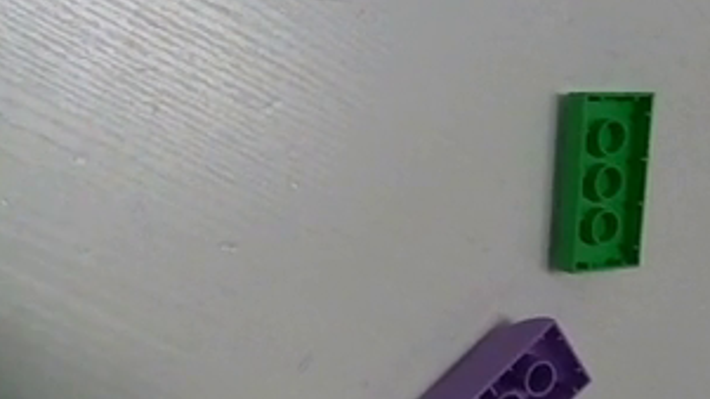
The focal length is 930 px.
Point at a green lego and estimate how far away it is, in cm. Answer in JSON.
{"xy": [602, 128], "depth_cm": 32.4}
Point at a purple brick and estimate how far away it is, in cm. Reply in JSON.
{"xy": [520, 376], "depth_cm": 32.3}
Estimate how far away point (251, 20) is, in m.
0.28
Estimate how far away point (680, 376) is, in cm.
38.0
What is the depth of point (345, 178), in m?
0.30
